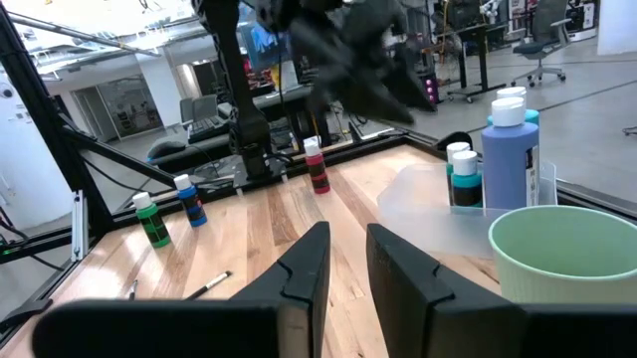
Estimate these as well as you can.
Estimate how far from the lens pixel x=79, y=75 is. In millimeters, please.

Around 4146 millimeters.

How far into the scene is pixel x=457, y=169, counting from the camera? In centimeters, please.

Looks like 38.1 centimeters.

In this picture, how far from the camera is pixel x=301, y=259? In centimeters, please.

7.6 centimeters or so.

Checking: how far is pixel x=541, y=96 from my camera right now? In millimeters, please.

3844 millimeters from the camera.

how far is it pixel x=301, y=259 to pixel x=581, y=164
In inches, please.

About 115.6 inches, straight-line.

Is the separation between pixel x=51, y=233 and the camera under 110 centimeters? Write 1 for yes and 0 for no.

1

